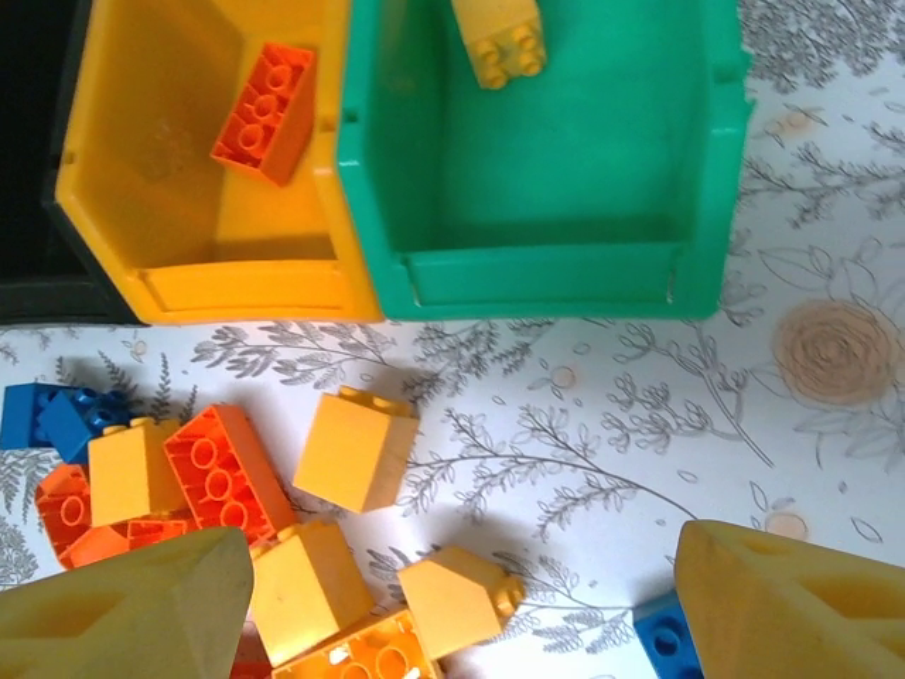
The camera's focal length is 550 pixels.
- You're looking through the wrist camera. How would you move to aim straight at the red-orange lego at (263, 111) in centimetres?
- To center the red-orange lego at (263, 111) on the tool axis, the gripper moves 9 centimeters left and 6 centimeters up.
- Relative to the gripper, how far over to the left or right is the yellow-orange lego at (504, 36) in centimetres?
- The left/right gap between the gripper fingers and the yellow-orange lego at (504, 36) measures 2 centimeters right.
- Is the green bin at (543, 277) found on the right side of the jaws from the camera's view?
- Yes
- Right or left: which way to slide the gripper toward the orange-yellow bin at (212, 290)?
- Horizontally, the orange-yellow bin at (212, 290) is offset from the gripper to the left.
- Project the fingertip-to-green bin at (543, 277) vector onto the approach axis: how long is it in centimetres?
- The approach depth from the fingertips to the green bin at (543, 277) is about 11 centimeters.
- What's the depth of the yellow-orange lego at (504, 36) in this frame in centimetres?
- Looking through the camera, the yellow-orange lego at (504, 36) is about 22 centimeters away.
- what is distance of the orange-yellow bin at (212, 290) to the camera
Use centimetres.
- The camera sees the orange-yellow bin at (212, 290) at a depth of 23 centimeters.
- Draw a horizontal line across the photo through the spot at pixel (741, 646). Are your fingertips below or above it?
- The fingertips appear above the spot at pixel (741, 646) in the photo.
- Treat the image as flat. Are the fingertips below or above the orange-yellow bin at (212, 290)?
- The fingertips appear below the orange-yellow bin at (212, 290) in the image.
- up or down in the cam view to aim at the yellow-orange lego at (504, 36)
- For the fingers to point right at the yellow-orange lego at (504, 36), the wrist-cam view says move up.
